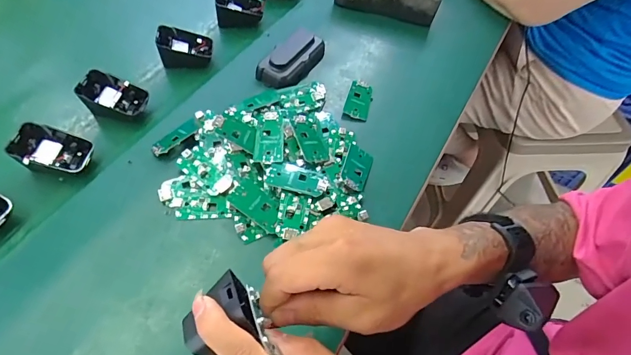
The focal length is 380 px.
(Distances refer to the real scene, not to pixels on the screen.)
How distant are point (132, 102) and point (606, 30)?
0.741 meters

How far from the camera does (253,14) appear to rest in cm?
55.9

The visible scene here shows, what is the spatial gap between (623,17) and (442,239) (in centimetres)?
60.5

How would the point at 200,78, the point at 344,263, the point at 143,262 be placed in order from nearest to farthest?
the point at 344,263 → the point at 143,262 → the point at 200,78

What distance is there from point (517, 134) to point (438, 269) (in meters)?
0.694

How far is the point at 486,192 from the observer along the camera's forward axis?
3.108 feet

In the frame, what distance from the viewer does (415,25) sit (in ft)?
2.038

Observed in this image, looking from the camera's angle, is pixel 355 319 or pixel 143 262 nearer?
pixel 355 319

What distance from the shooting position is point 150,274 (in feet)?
1.148

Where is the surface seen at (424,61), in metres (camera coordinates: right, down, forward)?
(0.178, -0.190, 0.631)

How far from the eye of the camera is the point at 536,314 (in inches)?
10.65

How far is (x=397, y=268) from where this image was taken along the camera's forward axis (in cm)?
22.9

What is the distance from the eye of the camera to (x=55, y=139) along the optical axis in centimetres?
40.6

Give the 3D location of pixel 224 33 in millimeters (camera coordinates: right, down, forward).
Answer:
(-134, -212, 569)

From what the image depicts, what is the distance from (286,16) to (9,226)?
17.42 inches

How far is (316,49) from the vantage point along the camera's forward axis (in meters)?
0.537

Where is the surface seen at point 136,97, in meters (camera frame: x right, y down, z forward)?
(-0.211, -0.094, 0.454)

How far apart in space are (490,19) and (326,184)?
50.9cm

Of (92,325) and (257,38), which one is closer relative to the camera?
(92,325)

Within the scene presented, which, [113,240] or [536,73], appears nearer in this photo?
[113,240]

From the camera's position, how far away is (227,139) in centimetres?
41.0

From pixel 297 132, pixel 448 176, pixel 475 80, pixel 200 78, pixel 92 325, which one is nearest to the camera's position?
pixel 92 325

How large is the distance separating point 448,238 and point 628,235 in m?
0.151
